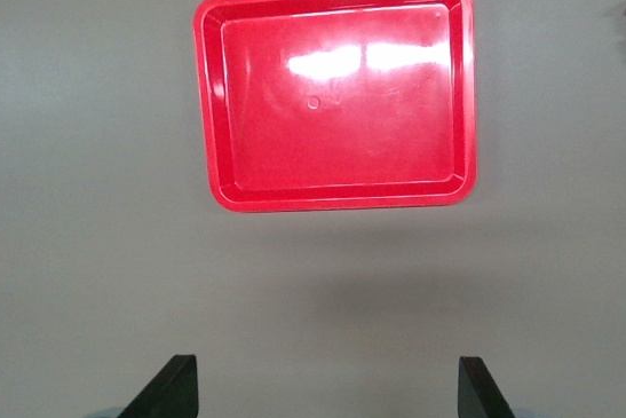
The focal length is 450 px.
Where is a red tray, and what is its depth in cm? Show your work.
Location: (337, 85)
Edges: (202, 102), (474, 88)
Apparent size = √((474 - 202)² + (102 - 88)²) = 272 px
True size ≈ 33.0 cm
Depth = focal length × true size / apparent size = 450 × 33.0 / 272 = 54.6 cm
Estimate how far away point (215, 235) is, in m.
0.600
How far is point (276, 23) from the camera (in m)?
0.548
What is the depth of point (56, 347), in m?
0.652
